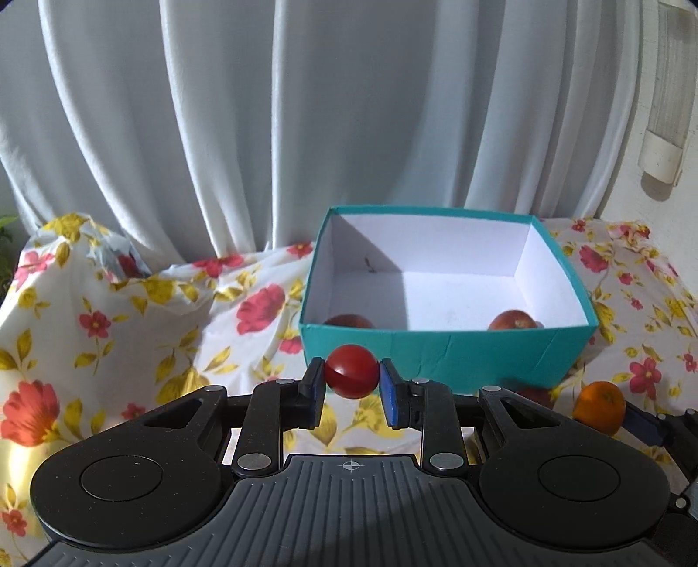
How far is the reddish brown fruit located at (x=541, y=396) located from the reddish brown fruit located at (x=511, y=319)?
~9.8 cm.
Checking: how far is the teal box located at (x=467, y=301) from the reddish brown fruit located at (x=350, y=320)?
~18.9 cm.
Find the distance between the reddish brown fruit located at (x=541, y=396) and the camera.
~30.8 cm.
